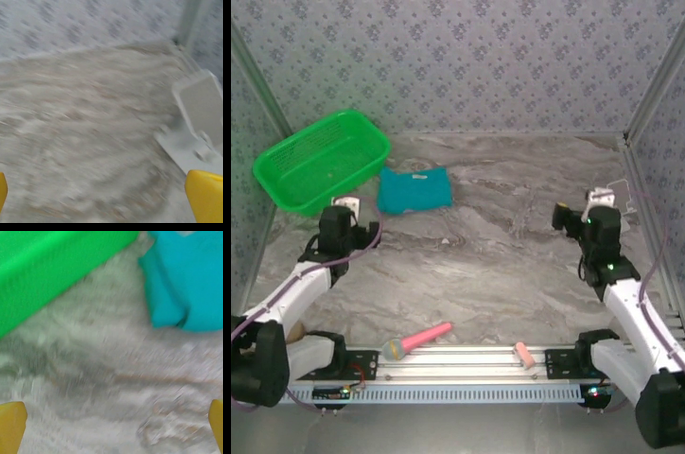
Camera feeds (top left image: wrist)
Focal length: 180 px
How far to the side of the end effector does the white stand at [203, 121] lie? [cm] right: 13.6 cm
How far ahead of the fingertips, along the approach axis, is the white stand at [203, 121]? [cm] 12.9 cm
